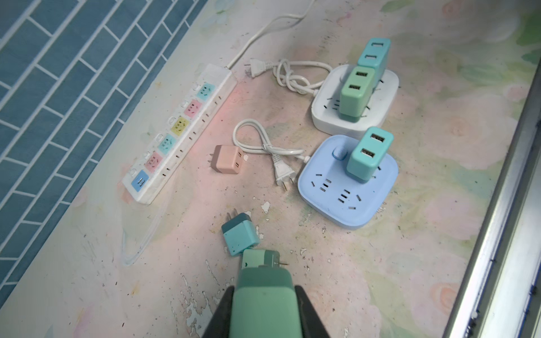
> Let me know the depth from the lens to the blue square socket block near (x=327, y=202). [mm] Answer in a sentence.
From the lens, the blue square socket block near (x=327, y=202) is about 229 mm away.
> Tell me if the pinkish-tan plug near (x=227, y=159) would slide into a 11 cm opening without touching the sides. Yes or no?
yes
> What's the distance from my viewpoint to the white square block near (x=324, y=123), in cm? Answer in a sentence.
From the viewpoint of this photo, the white square block near (x=324, y=123) is 27.1 cm away.
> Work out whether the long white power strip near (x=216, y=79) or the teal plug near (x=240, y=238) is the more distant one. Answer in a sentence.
From the camera's viewpoint, the farther of the long white power strip near (x=216, y=79) and the teal plug near (x=240, y=238) is the long white power strip.
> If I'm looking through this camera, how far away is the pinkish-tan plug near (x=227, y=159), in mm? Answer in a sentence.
The pinkish-tan plug near (x=227, y=159) appears at a camera distance of 308 mm.
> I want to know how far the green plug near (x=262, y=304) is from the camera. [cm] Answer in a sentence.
The distance between the lens and the green plug near (x=262, y=304) is 6.9 cm.
